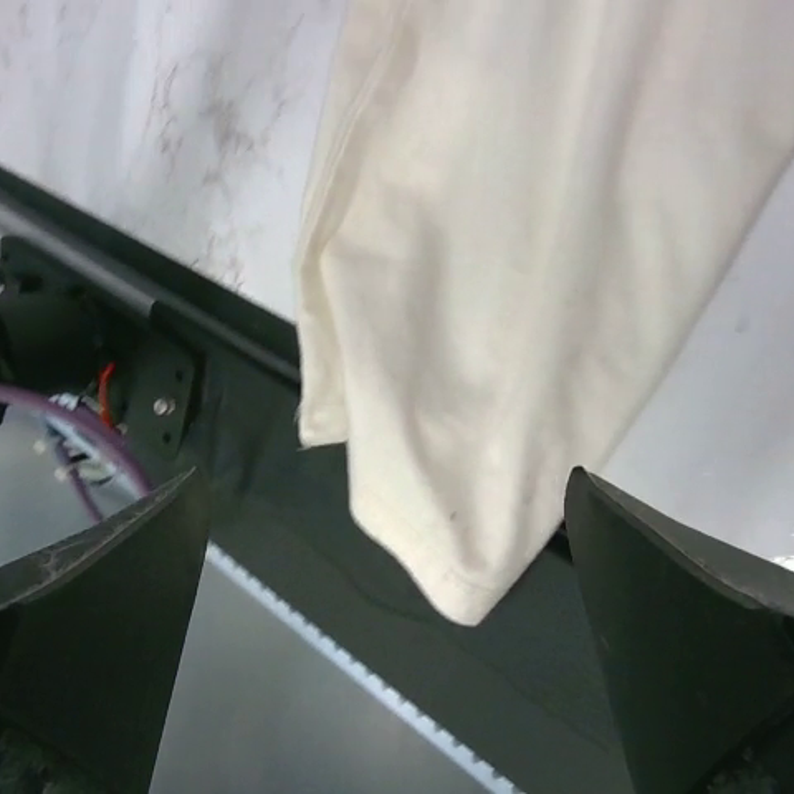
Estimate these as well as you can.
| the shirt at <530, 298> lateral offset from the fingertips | 0.06m right |
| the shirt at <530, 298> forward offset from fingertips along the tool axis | 0.11m |
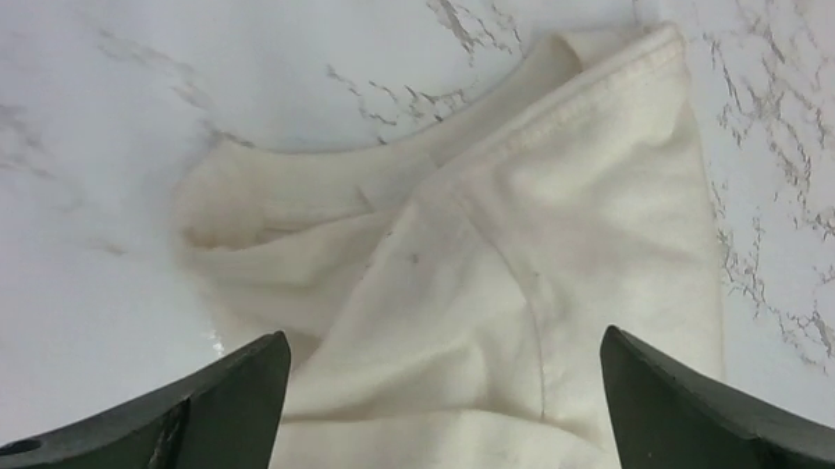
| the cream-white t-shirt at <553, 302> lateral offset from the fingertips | 0.05m right |
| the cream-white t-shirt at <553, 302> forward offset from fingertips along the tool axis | 0.06m |
